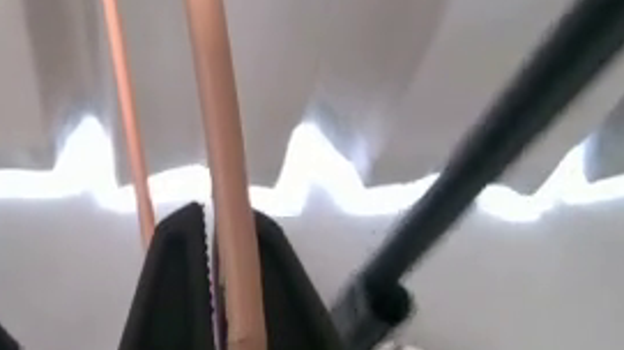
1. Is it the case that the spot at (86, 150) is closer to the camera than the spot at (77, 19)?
no
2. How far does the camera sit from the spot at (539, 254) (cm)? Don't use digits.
one hundred thirty-two centimetres
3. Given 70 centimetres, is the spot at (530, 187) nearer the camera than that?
no
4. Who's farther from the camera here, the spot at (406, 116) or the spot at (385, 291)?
the spot at (406, 116)
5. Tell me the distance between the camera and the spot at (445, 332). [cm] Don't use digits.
one hundred twenty-three centimetres
